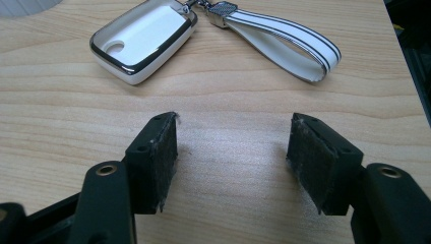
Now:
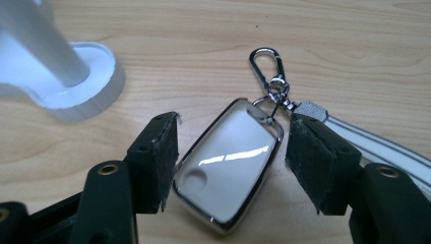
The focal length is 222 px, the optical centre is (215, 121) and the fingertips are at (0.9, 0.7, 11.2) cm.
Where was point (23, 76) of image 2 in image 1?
out of view
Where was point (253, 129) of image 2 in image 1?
[173, 17]
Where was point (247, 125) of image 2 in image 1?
[168, 15]
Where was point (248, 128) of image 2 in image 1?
[168, 16]
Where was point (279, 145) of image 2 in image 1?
[191, 25]
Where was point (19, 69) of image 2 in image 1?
out of view
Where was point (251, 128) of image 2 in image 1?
[171, 16]
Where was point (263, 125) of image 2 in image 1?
[182, 14]
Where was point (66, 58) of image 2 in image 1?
out of view
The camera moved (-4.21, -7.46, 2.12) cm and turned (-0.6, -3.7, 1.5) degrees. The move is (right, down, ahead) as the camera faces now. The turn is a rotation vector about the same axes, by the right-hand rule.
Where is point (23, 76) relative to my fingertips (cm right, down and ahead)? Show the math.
Same point in image 1: out of view, so can't triangulate
Depth by eye ≈ 15.3 cm
Right of the camera = (x − centre x) × depth / focal length = (23 − 215) × 15.3 / 222 = -13.2 cm
Down from the camera = (y − centre y) × depth / focal length = (76 − 121) × 15.3 / 222 = -3.1 cm
From the fingertips = (right, down, depth) − fingertips = (-13.2, -3.1, 15.3) − (0.9, 0.7, 11.2) = (-14.1, -3.8, 4.1) cm
Would the fingertips close on that exact spot? no
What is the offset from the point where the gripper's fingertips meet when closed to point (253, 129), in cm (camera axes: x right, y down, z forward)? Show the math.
Same point in image 1: (173, 17)
Lens distortion: small
Without the rotation = (173, 17) rotated by (0.6, 3.7, -1.5) degrees = (185, 16)
Shift in y = 16 − 129 = -113 px
Pixels from centre = 16 − 121 = -105 px
Depth = (focal length × move down − pixels from centre × move ahead) / shift = (222 × (-7.46) − (-105) × 2.12) / (-113) = (-1656.12 − (-222.6)) / (-113) = -1433.52 / (-113) = 12.7 cm
Right of the camera = (x − centre x) × depth / focal length = (253 − 215) × 12.7 / 222 = 2.2 cm
Down from the camera = (y − centre y) × depth / focal length = (129 − 121) × 12.7 / 222 = 0.5 cm
From the fingertips = (right, down, depth) − fingertips = (2.2, 0.5, 12.7) − (0.9, 0.7, 11.2) = (1.3, -0.2, 1.5) cm
Would the fingertips close on that exact spot? maybe
